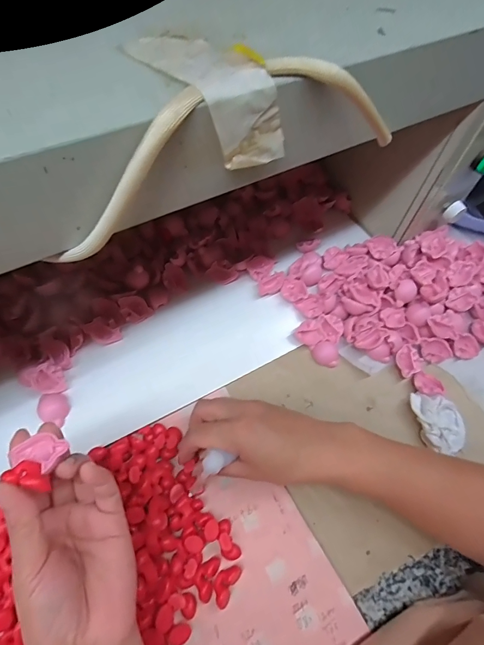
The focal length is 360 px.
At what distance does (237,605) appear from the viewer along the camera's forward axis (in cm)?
29.9

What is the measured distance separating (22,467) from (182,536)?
0.511ft

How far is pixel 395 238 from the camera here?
0.47 metres

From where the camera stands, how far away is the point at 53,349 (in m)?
0.37

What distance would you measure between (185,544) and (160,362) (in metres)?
0.18

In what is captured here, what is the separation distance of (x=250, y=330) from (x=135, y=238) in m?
0.18

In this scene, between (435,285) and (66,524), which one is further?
(435,285)

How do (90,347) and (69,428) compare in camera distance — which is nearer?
(69,428)

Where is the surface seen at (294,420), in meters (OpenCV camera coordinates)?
(0.044, 0.083, 0.303)

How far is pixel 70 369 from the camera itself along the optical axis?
0.37 m

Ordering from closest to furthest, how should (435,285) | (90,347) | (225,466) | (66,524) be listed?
(66,524), (225,466), (90,347), (435,285)

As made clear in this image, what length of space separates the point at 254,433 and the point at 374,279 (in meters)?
0.24

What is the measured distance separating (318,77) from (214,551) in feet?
1.19

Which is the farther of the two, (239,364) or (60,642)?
(239,364)

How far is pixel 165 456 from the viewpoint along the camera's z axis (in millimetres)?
348

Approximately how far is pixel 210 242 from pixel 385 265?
0.22 meters

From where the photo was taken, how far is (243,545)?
32.0cm

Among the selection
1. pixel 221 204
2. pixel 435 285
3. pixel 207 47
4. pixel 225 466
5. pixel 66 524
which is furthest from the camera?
pixel 221 204

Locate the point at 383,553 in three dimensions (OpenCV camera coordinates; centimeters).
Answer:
(12.7, 20.7, 32.3)

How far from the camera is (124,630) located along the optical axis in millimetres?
226

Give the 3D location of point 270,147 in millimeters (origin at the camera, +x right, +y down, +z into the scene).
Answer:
(17, -107, 220)

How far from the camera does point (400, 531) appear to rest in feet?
1.09

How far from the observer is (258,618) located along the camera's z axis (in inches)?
11.64
